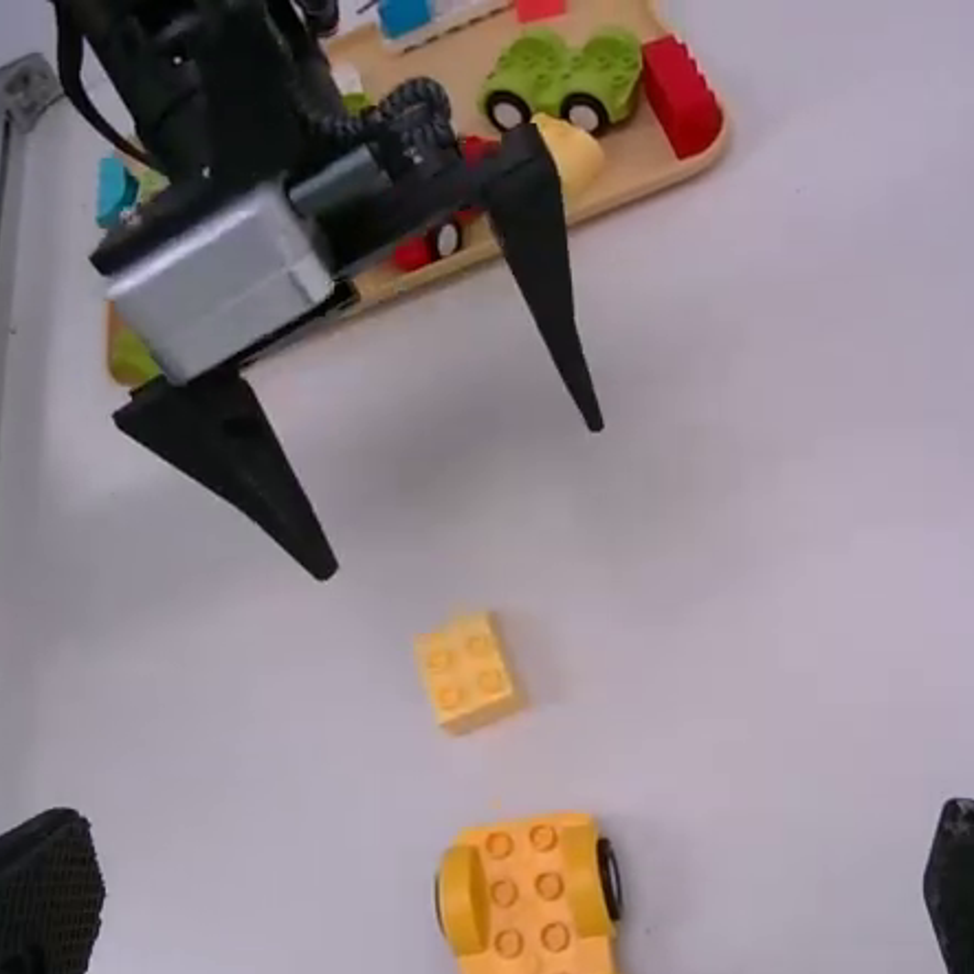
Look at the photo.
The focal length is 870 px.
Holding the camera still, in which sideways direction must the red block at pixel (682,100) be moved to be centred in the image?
Left

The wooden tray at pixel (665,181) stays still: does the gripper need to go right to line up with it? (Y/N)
Y

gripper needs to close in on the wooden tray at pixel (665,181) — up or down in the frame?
Up

